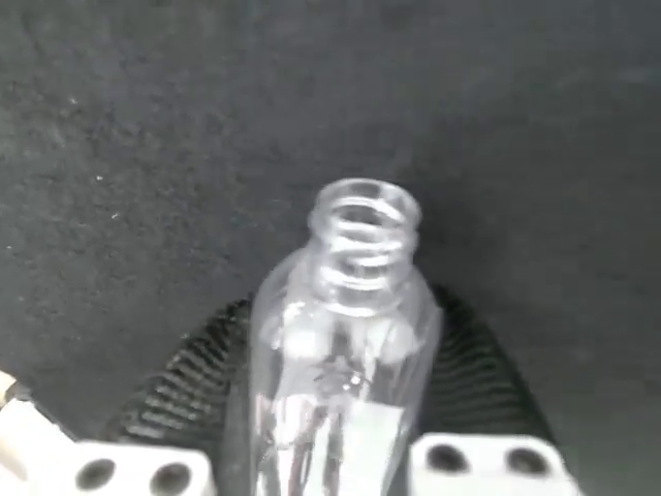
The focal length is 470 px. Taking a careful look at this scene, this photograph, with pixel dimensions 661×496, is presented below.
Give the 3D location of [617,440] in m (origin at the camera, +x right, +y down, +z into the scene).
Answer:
(0.105, 0.070, 0.168)

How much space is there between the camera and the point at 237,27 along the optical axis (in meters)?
0.113

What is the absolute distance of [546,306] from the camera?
141mm

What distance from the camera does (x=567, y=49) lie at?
0.102 m

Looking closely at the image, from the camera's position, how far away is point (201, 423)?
0.294 feet

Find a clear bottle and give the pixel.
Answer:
[362,244]

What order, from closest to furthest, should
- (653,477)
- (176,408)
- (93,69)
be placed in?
1. (176,408)
2. (93,69)
3. (653,477)

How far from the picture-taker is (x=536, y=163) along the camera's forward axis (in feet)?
0.386

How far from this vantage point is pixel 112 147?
13.9cm

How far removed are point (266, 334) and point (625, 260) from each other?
0.322 ft

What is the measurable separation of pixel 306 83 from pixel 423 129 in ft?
0.104

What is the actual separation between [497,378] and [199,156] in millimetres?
96

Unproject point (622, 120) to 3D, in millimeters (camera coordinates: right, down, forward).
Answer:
(69, -29, 108)

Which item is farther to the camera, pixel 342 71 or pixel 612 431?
pixel 612 431

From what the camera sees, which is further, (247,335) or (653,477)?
(653,477)

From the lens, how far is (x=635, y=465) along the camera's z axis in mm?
173

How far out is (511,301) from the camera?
0.143 meters

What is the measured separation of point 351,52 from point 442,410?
82mm
